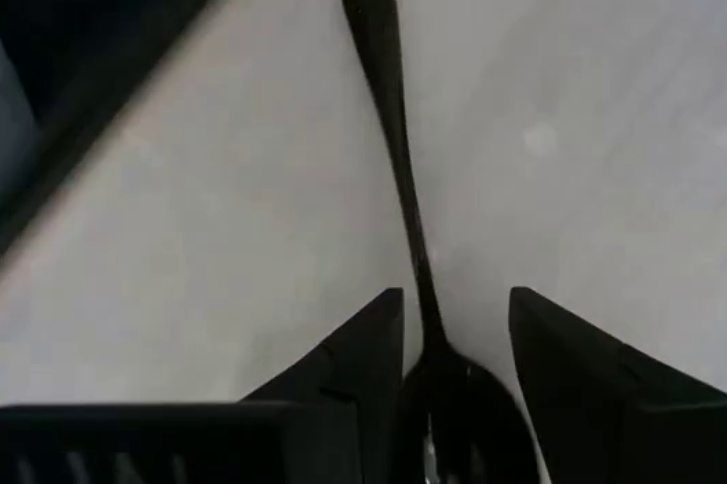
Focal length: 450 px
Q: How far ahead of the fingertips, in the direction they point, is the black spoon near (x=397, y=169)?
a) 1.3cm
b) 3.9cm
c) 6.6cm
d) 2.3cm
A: b
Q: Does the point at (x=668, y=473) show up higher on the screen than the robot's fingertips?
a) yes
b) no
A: b
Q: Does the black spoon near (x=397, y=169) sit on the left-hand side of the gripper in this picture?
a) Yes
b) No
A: a
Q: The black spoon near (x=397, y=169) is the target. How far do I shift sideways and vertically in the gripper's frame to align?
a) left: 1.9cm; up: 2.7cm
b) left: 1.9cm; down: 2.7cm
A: a
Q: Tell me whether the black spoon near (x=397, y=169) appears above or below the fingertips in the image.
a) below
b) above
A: b
